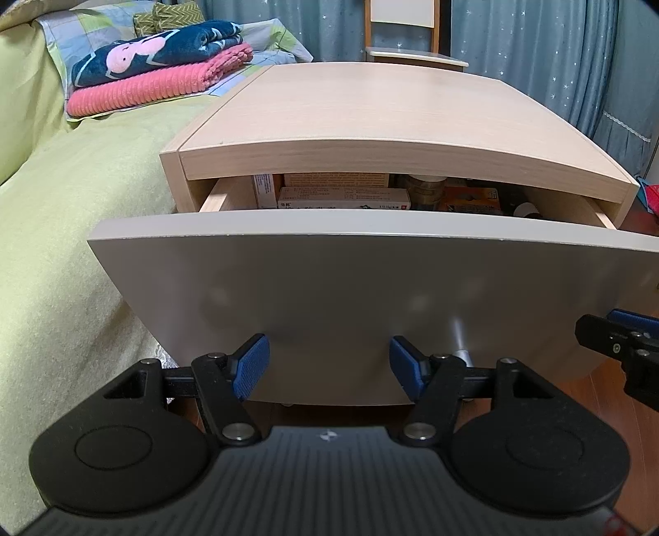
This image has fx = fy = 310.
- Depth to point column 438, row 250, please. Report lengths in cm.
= 10.7
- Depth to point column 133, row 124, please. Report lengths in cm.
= 44.8
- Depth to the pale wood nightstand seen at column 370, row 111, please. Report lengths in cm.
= 20.2
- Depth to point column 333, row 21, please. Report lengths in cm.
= 96.0
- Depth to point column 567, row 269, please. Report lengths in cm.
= 11.0
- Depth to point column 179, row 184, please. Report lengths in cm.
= 18.3
